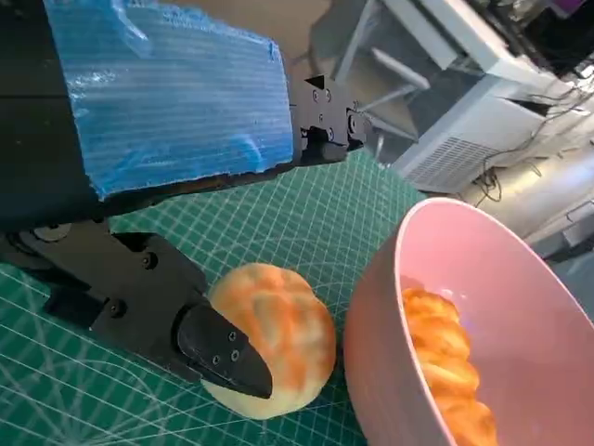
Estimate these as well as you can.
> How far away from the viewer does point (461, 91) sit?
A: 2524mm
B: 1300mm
B
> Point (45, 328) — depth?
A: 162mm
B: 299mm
A
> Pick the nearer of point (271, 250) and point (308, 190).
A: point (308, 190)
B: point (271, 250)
B
